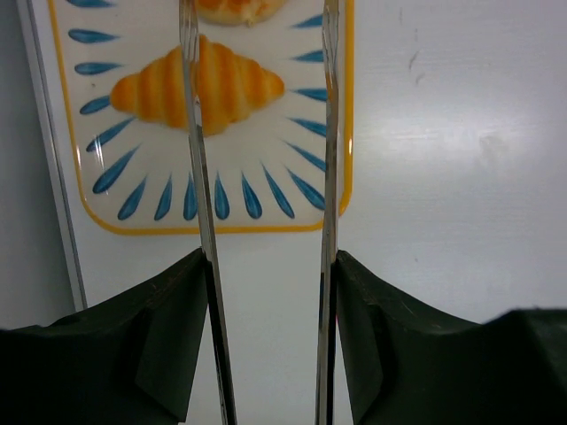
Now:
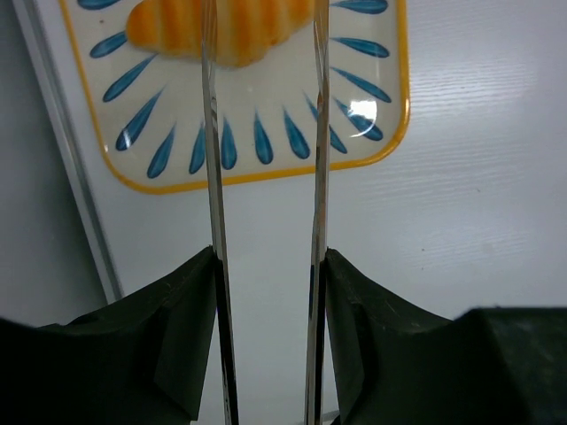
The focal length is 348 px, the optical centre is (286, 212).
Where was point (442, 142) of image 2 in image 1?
[383, 217]
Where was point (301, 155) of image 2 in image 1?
[254, 214]
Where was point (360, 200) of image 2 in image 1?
[305, 260]
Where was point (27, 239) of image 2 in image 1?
[6, 260]
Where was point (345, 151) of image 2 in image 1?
[293, 217]
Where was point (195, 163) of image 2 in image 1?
[160, 211]
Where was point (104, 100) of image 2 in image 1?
[87, 150]
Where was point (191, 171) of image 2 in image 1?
[156, 218]
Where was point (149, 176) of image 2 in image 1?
[119, 218]
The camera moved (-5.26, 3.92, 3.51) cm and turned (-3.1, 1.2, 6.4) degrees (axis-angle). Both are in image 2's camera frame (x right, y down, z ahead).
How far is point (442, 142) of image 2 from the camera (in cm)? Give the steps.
Match in image 1: (383, 217)
Lens distortion: small
Corrected for the turn = (383, 217) rotated by (3.1, -1.2, -6.4) degrees = (374, 188)
Disparity in x = 374 - 442 = -68 px
Pixels from centre = 374 - 286 = 88 px
Depth = (focal length × move right - pixels from centre × move ahead) / disparity = (348 × (-5.26) - 88 × 3.51) / (-68) = (-1830.48 - 308.88) / (-68) = -2139.36 / (-68) = 31.5 cm
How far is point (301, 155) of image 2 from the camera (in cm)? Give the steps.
Match in image 1: (254, 214)
Lens distortion: small
Corrected for the turn = (254, 214) rotated by (3.1, -1.2, -6.4) degrees = (246, 199)
Disparity in x = 246 - 301 = -55 px
Pixels from centre = 246 - 286 = -40 px
Depth = (focal length × move right - pixels from centre × move ahead) / disparity = (348 × (-5.26) - (-40) × 3.51) / (-55) = (-1830.48 - (-140.4)) / (-55) = -1690.08 / (-55) = 30.7 cm
